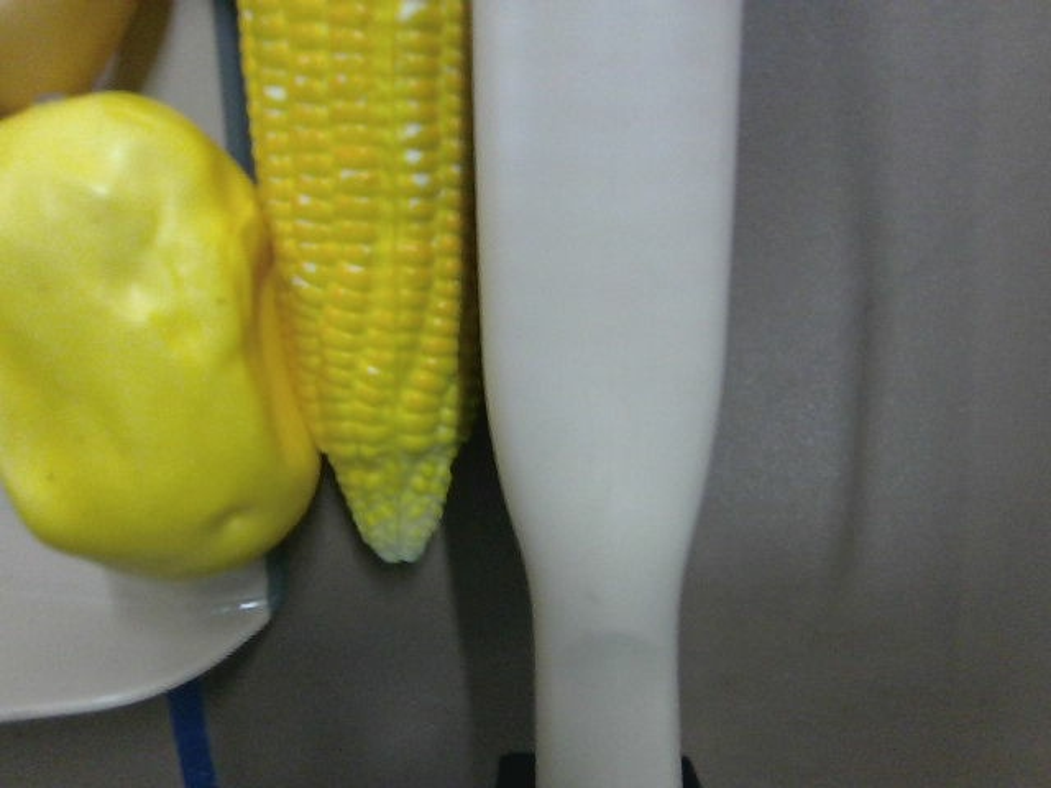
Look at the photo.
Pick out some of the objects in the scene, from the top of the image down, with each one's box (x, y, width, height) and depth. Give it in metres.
- yellow corn cob: [238, 0, 240, 561], 0.129 m
- yellow fruit: [0, 0, 138, 115], 0.151 m
- white plate: [0, 3, 271, 718], 0.202 m
- yellow bell pepper: [0, 94, 319, 482], 0.133 m

